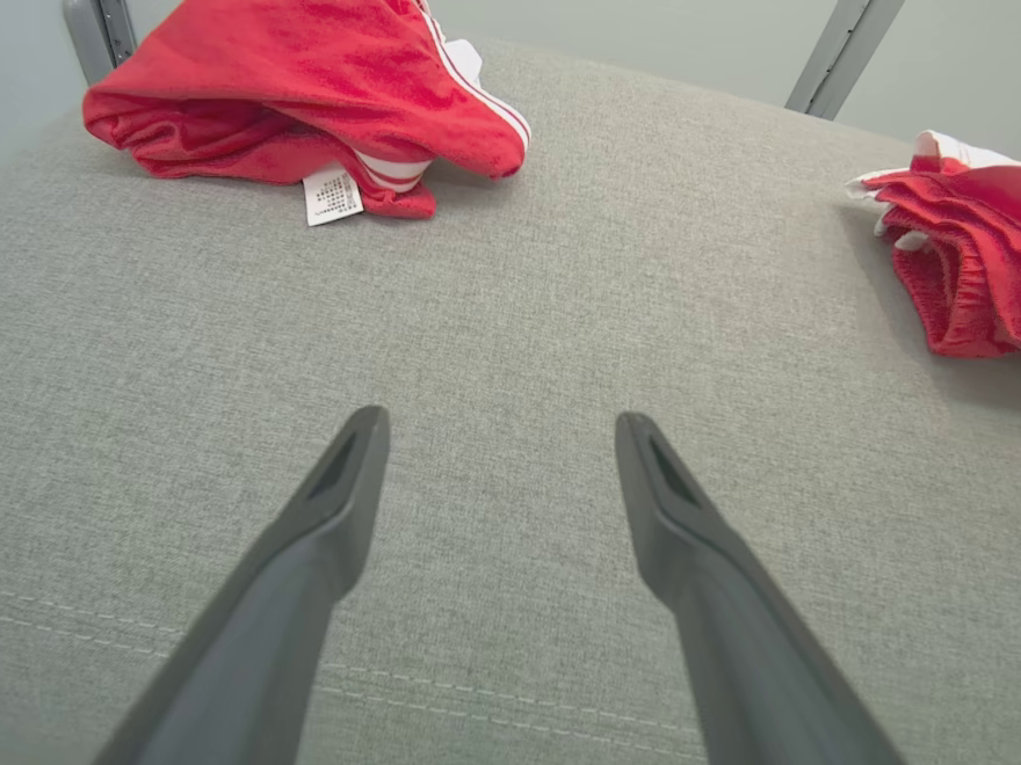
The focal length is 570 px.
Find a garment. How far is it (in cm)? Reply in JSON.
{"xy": [266, 88], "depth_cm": 22.6}
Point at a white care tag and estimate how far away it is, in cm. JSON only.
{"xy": [332, 195], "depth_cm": 25.9}
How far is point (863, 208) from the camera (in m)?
0.33
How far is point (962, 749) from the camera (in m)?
0.18
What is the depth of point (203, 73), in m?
0.23
